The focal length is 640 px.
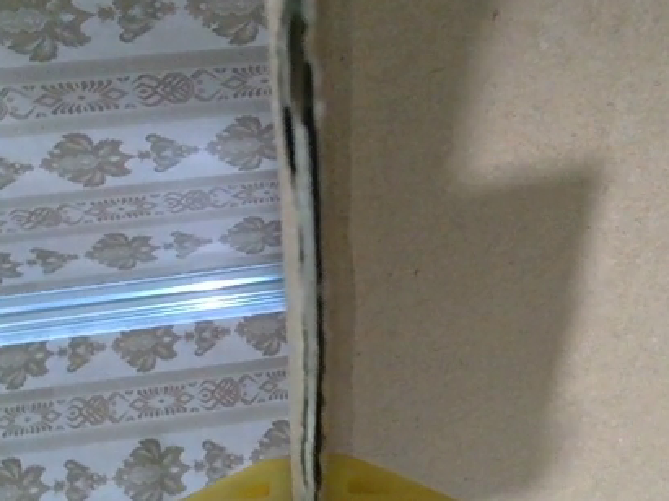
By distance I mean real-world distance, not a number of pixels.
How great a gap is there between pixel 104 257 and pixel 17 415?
185 mm

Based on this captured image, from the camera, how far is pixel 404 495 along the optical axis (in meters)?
0.08

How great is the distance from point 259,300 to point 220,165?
7.94 inches

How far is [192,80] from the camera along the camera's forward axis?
459 millimetres

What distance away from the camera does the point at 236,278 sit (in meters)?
0.69

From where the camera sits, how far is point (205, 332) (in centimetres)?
69.2

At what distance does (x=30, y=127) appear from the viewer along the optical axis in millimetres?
467

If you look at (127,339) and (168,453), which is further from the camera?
(127,339)

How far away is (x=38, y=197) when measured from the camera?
1.759ft

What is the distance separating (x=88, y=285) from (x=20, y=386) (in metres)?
0.12

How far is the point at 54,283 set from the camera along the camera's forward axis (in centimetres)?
65.6

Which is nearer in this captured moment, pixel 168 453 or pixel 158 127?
pixel 158 127

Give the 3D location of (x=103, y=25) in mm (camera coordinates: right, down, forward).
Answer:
(-150, -146, 403)

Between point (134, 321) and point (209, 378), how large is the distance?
0.345ft

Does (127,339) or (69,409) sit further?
(127,339)

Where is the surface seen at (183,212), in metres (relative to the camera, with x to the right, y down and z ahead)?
(-0.144, -0.036, 0.596)

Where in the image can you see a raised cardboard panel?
(557, 186)

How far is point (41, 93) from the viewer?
0.44 m
